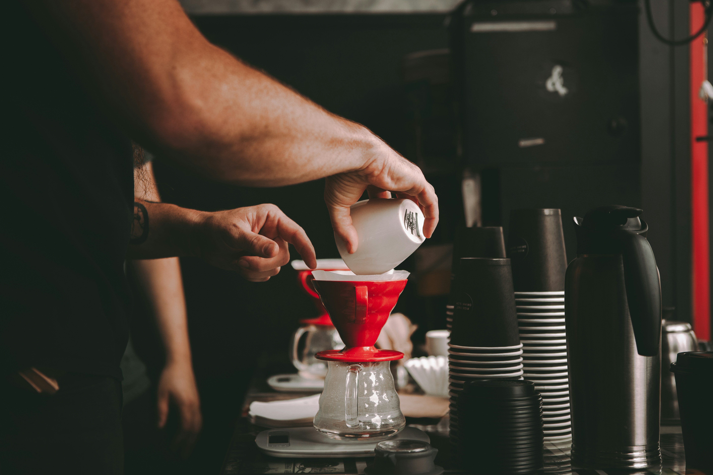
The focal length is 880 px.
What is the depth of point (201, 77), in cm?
81.2
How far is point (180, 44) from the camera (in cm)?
80.9
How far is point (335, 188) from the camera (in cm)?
99.4
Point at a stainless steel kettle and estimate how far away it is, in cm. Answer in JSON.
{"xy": [614, 342], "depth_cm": 92.0}
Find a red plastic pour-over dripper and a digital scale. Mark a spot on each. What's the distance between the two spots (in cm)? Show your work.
Red plastic pour-over dripper: pixel (359, 317), depth ≈ 103.1 cm
Digital scale: pixel (324, 443), depth ≈ 101.6 cm
Gap in the image plane ≈ 15.0 cm
Depth gap = 103.1 − 101.6 = 1.5 cm
Distance = √(gap in the image plane² + depth gap²) = √(15.0² + 1.5²) = 15.1 cm
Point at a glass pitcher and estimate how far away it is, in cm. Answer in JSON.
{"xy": [358, 401], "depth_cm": 104.1}
